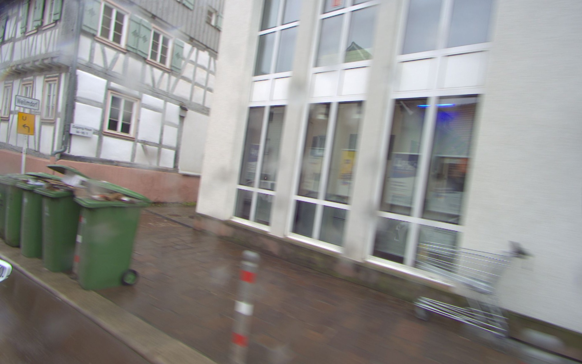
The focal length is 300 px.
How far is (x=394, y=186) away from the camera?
206 inches

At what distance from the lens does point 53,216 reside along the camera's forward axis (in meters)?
3.74

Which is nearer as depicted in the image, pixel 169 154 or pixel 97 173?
pixel 97 173

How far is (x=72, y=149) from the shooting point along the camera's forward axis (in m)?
9.30

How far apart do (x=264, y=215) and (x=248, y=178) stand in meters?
1.00

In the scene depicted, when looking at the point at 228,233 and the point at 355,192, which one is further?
the point at 228,233

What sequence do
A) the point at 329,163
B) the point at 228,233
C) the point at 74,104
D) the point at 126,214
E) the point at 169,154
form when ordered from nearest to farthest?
the point at 126,214 < the point at 329,163 < the point at 228,233 < the point at 74,104 < the point at 169,154

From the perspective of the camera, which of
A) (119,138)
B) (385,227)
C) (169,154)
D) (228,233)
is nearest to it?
(385,227)

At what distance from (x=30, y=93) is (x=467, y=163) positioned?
1394 cm

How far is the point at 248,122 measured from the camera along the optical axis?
7218 mm

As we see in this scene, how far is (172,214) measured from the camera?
10.0 m

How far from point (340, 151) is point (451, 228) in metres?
2.48

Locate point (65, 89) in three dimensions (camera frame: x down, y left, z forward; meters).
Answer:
(-2.98, 6.96, 9.15)

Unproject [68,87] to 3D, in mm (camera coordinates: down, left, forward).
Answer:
(-2967, 6720, 8975)

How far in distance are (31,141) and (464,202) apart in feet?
43.4

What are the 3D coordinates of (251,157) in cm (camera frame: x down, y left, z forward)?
(-79, 102, 748)

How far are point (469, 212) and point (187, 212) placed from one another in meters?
9.28

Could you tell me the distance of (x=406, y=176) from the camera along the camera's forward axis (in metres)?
5.06

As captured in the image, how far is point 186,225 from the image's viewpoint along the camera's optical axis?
8590mm

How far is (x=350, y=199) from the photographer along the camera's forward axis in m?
5.13

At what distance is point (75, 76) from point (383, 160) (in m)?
9.44

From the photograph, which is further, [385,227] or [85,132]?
[85,132]

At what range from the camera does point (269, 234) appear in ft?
20.4
